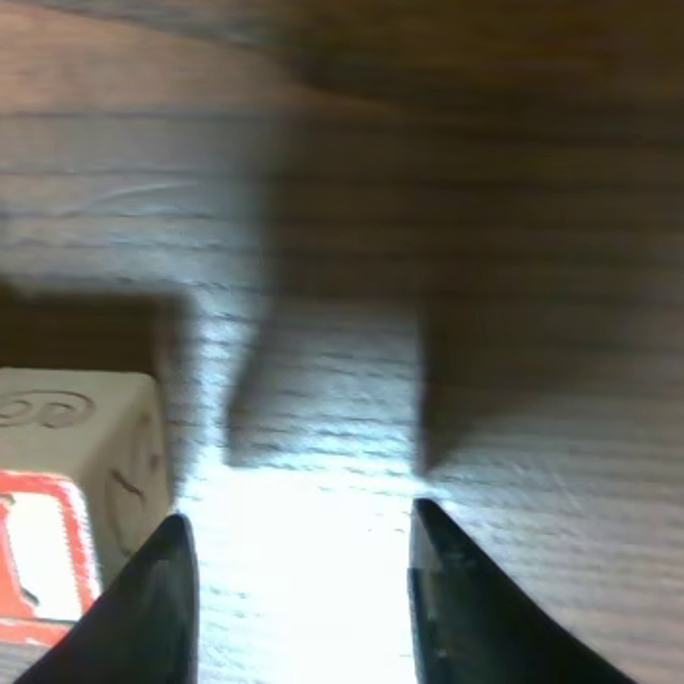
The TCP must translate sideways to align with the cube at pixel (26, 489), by 3.3 centimeters to the left.
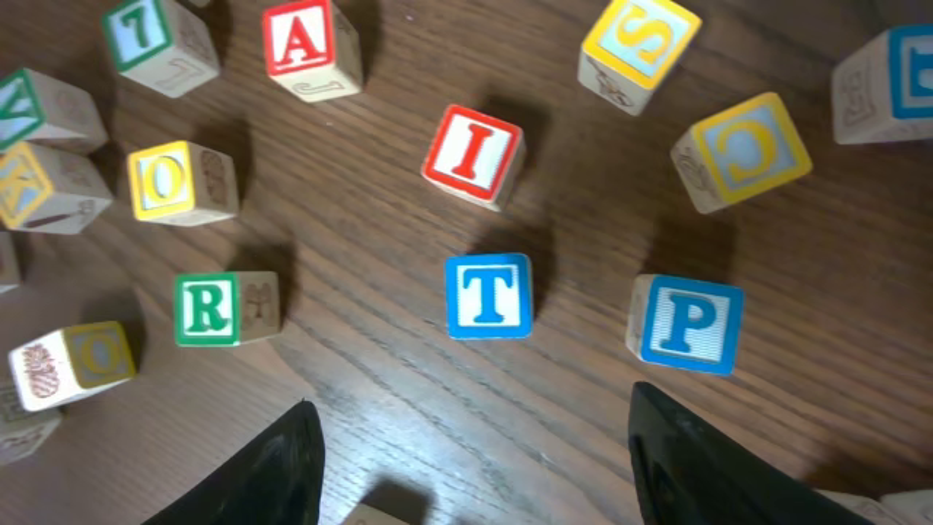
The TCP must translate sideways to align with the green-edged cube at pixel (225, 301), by 9.6 centimeters to the left.
